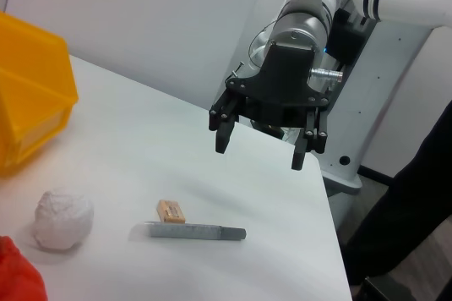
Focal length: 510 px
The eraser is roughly 1.0 in across.
